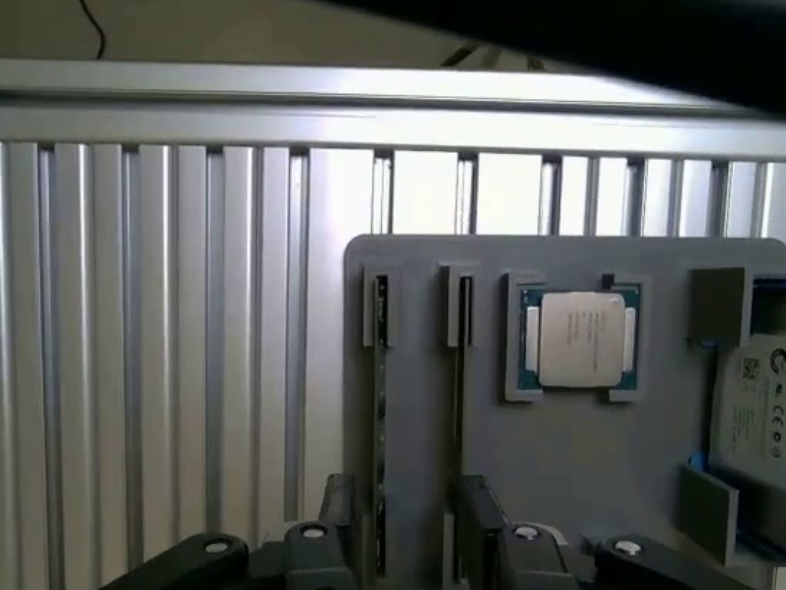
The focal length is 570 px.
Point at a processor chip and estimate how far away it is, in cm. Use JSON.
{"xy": [584, 323], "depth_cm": 25.1}
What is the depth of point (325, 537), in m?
0.11
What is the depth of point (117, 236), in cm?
26.9
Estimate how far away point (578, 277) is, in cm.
26.4
